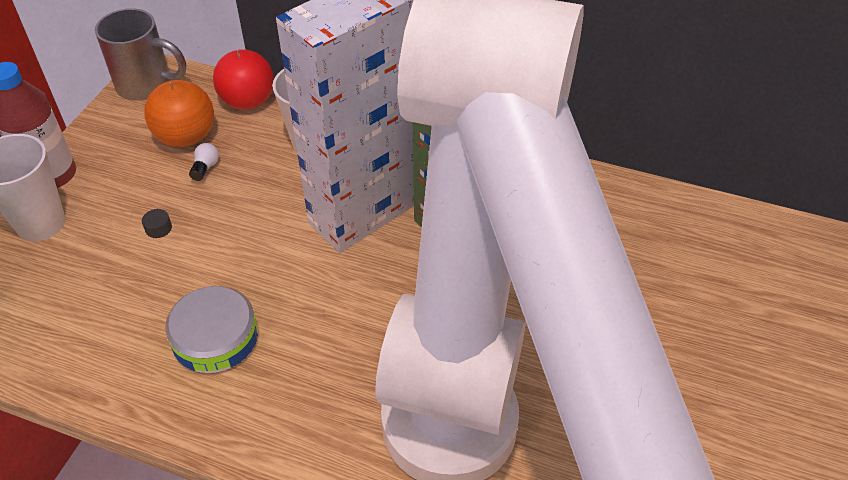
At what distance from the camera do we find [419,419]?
2.422ft

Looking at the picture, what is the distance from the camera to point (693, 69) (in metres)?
1.182

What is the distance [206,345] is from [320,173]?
0.652 ft

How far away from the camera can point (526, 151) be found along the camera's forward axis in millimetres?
521

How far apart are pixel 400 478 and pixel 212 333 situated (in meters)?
0.225

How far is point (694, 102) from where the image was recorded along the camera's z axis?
1.220 meters

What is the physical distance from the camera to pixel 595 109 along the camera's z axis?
129.1 cm

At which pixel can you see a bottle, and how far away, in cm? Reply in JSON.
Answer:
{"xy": [33, 120], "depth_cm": 91.9}

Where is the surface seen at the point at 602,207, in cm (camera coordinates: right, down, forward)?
(10.9, -2.0, 52.5)

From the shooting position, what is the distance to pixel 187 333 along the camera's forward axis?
820 millimetres

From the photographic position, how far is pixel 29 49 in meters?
1.258

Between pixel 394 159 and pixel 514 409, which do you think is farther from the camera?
pixel 394 159

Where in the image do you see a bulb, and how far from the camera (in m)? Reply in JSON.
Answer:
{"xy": [203, 160], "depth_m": 0.990}

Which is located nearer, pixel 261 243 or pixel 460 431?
pixel 460 431

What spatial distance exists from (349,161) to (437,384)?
271 millimetres

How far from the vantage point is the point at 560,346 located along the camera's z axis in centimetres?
50.5

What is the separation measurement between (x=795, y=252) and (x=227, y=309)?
0.600 m

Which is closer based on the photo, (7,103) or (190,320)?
(190,320)

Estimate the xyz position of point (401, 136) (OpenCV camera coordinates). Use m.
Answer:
(-0.023, -0.105, 0.878)
